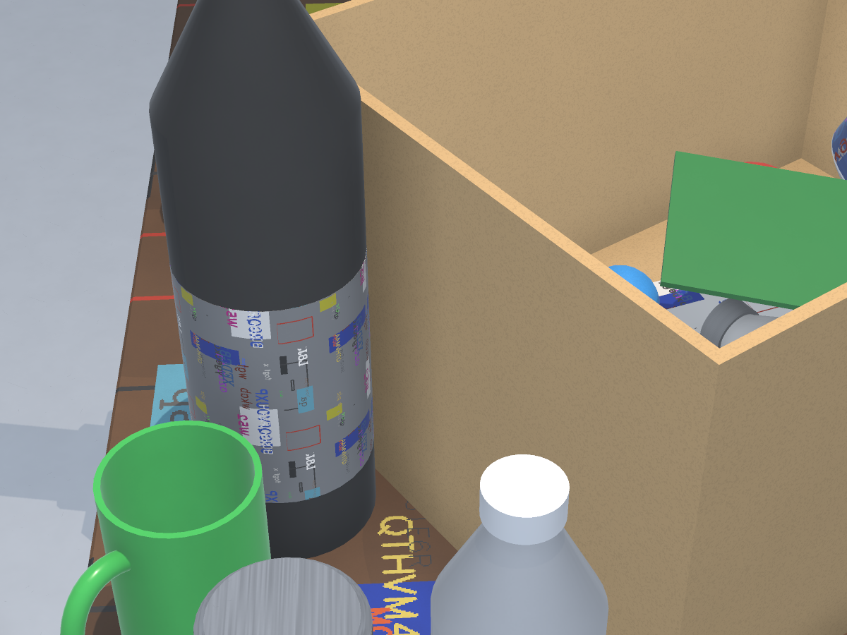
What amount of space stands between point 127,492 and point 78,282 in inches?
65.87

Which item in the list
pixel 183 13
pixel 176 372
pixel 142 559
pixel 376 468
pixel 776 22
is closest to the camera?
pixel 142 559

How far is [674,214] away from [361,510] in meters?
0.211

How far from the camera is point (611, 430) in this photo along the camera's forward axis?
60.1cm

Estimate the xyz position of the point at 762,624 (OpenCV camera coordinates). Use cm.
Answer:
(14.4, 13.1, 65.7)

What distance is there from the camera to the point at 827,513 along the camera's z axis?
2.097 ft

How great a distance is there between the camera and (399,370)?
73.7cm

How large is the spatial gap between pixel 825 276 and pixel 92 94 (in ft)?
7.148

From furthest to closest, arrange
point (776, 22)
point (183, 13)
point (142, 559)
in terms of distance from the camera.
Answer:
point (183, 13), point (776, 22), point (142, 559)

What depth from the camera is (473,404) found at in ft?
2.257

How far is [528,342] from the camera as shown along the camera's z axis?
62.8 centimetres

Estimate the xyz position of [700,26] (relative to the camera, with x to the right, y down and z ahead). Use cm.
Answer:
(16.1, -16.9, 89.7)

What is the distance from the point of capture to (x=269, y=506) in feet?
2.400

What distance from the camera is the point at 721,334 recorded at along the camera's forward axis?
793 millimetres

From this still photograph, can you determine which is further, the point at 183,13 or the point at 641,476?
the point at 183,13

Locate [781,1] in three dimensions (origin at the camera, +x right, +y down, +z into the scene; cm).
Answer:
(21.5, -19.0, 93.0)

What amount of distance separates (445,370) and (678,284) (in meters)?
0.119

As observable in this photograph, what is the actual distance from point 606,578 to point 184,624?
0.179 meters

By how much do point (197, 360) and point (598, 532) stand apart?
19.5cm

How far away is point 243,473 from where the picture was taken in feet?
2.216

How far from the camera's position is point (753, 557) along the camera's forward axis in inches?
24.39

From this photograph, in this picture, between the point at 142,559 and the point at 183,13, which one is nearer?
the point at 142,559
